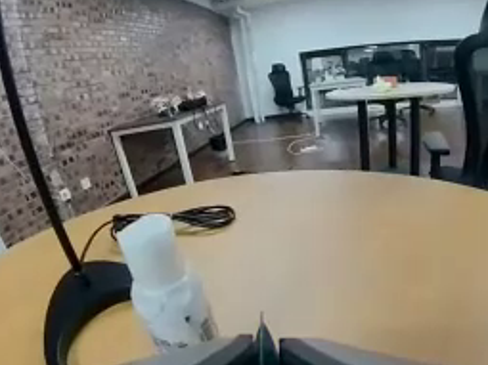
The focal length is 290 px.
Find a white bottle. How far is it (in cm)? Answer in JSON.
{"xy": [155, 279], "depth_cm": 13.6}
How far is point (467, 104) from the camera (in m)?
0.707
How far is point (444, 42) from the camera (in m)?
4.351
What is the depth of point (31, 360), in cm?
21.4
